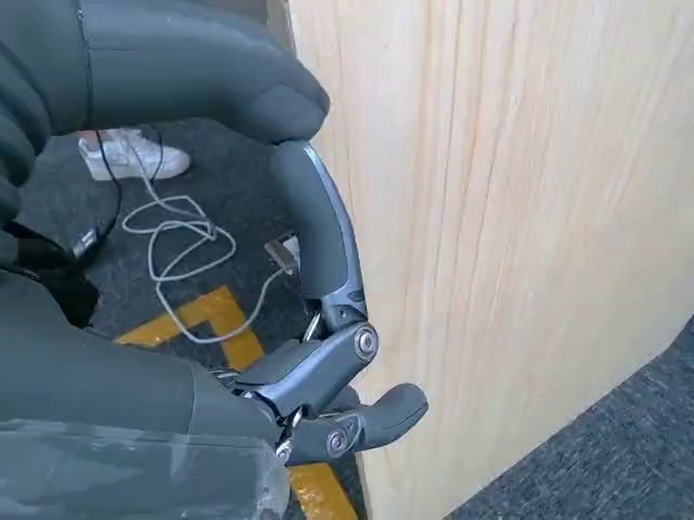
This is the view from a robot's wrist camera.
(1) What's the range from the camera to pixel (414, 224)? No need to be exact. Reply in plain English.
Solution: Close to 210 mm.
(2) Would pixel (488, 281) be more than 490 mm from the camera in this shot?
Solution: Nope.
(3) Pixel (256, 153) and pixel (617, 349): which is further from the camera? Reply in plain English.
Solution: Pixel (256, 153) is further away.
